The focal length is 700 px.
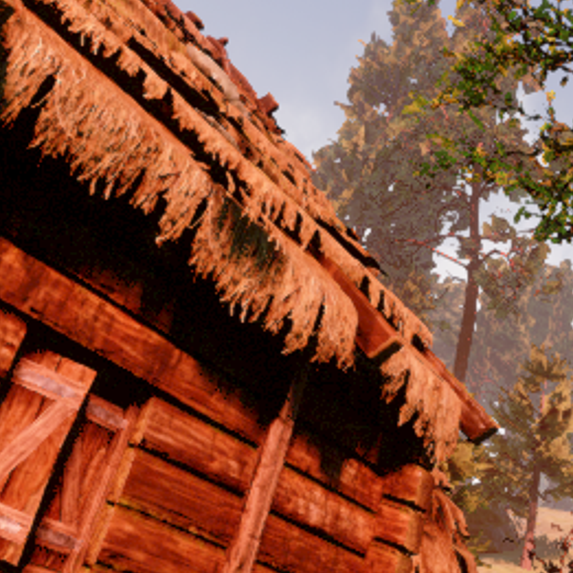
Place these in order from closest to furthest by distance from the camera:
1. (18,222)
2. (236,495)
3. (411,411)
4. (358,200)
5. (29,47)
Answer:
(29,47), (18,222), (236,495), (411,411), (358,200)

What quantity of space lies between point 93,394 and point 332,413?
249cm

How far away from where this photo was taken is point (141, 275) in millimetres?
4728

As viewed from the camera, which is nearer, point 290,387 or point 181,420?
point 181,420

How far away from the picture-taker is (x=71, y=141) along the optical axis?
3.76 meters

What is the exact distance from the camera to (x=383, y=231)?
3039 inches

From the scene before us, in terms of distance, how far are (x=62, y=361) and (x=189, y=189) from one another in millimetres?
1348

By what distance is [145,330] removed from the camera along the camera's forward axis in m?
4.76

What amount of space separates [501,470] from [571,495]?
550 centimetres

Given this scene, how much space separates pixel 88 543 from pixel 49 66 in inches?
118

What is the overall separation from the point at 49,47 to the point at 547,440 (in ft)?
198

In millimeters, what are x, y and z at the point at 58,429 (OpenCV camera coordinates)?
(-1380, 836, 4212)

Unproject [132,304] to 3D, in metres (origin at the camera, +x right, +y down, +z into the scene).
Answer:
(-1.05, 0.11, 4.68)

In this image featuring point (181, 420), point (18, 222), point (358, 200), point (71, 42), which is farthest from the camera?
point (358, 200)

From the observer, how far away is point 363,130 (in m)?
81.1

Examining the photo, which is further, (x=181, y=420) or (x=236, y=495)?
(x=236, y=495)

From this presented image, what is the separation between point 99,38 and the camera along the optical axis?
436 centimetres

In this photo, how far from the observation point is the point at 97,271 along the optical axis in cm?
443

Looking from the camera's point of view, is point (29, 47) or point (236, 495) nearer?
point (29, 47)

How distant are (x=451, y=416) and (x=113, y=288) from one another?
4057 millimetres

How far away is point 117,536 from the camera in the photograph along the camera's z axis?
471cm

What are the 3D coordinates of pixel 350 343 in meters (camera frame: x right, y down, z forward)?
(0.45, 0.41, 5.93)

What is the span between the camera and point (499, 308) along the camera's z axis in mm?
71056
